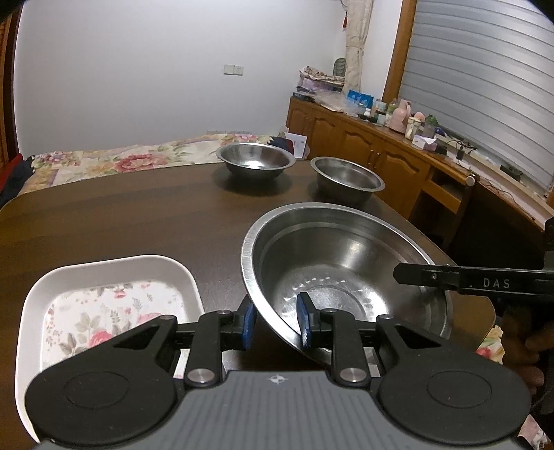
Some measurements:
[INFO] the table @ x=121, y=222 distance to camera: 0.28m
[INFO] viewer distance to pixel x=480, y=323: 0.25m
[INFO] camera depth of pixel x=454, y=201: 1.06m
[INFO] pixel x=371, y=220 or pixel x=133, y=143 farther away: pixel x=133, y=143
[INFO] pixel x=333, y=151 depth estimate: 1.81m
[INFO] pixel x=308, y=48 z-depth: 1.89m
